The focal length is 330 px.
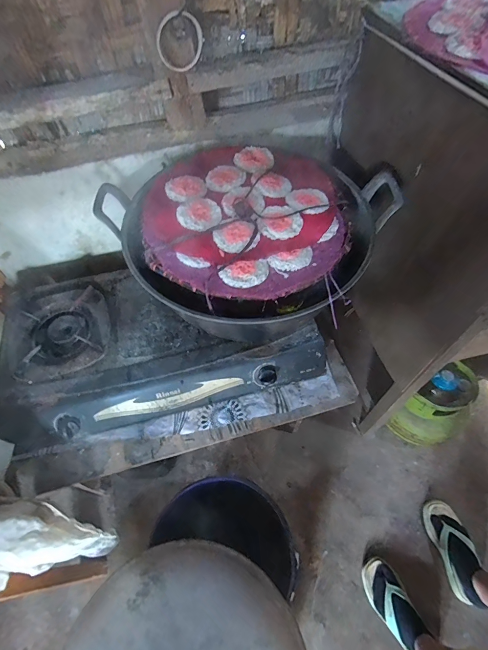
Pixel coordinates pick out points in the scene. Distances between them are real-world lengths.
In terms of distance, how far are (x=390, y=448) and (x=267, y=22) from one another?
1.233 m

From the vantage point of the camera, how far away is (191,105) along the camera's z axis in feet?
2.434

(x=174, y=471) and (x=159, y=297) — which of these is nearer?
(x=159, y=297)

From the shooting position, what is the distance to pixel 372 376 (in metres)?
1.096

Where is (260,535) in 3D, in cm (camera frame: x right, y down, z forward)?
(3.5, 45.4, 70.9)

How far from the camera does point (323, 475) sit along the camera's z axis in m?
1.087

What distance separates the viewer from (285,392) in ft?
2.529

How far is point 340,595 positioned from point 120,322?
943mm

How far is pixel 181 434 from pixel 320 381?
0.342 m

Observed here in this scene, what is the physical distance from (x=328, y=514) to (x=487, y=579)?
1.310 ft

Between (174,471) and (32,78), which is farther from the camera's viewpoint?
(174,471)

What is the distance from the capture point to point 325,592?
0.917 metres

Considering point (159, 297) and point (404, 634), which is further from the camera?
point (404, 634)

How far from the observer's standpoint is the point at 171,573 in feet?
2.040

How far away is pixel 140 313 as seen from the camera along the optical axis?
0.764 meters

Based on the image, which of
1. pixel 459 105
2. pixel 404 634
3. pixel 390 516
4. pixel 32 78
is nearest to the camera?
pixel 459 105

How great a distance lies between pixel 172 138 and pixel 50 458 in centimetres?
76.3

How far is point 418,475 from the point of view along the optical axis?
3.477 ft

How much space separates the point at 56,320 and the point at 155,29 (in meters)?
0.624

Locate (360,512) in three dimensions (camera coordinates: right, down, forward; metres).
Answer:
(0.364, 0.585, 1.027)

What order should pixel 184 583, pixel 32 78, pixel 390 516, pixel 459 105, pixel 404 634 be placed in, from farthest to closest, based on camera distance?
1. pixel 390 516
2. pixel 404 634
3. pixel 32 78
4. pixel 184 583
5. pixel 459 105

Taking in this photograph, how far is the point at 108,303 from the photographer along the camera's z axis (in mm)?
768

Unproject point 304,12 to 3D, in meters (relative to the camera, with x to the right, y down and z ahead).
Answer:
(0.133, -0.685, 0.722)
